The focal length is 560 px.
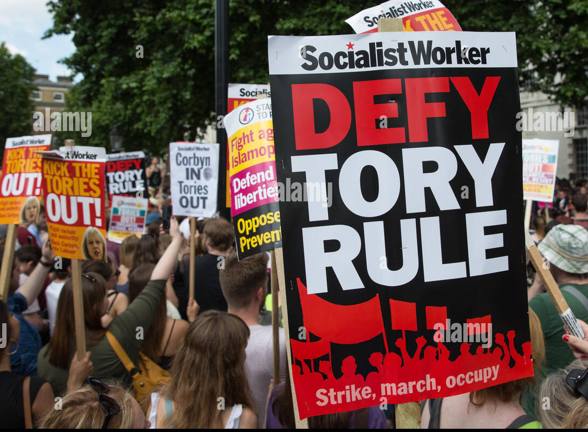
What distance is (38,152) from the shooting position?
12.2 ft

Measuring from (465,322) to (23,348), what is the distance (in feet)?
10.5

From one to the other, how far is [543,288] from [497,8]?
46.5ft

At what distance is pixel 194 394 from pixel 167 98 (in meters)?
13.9

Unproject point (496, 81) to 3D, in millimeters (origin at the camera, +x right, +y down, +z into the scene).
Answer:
(785, -523, 2148)

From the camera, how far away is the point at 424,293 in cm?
198

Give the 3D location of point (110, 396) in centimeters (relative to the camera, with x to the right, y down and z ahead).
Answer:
(-70, 69, 213)

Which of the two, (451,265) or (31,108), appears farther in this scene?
(31,108)

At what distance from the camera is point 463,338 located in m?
2.00

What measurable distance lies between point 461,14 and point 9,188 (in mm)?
14166

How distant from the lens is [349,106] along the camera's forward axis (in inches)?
79.0

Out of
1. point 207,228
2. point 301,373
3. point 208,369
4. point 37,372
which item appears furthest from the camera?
point 207,228

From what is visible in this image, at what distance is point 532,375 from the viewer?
209 centimetres

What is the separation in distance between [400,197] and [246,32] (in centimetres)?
1334

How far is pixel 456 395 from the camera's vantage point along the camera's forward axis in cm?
218

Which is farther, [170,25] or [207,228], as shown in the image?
[170,25]

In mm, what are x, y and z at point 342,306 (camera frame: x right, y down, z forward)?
(169, 315, 1936)

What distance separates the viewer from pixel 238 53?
1403cm

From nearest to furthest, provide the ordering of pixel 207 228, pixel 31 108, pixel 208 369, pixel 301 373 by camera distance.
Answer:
pixel 301 373, pixel 208 369, pixel 207 228, pixel 31 108

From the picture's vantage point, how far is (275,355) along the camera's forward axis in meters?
3.16

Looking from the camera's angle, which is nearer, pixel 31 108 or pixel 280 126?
pixel 280 126

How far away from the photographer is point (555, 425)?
1.80 meters

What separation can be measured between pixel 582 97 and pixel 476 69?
55.5 feet
